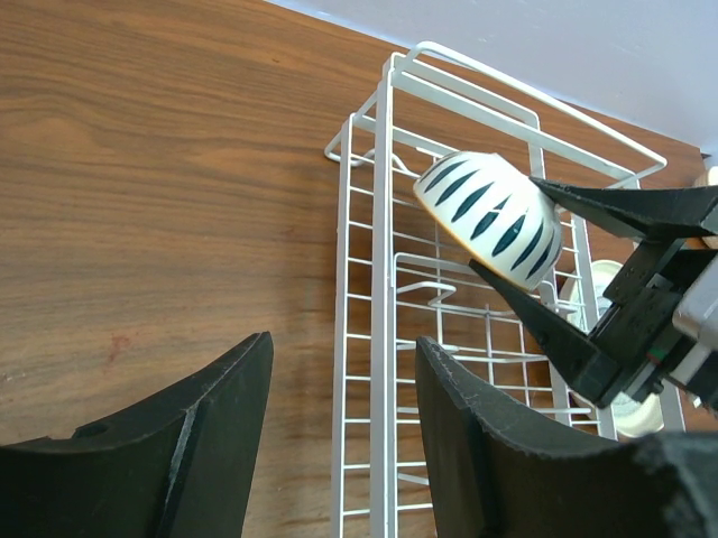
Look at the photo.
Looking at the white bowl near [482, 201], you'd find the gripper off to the left in this shot.
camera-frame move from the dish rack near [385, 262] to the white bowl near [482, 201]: 5.9 cm to the right, 3.7 cm up and 2.1 cm forward
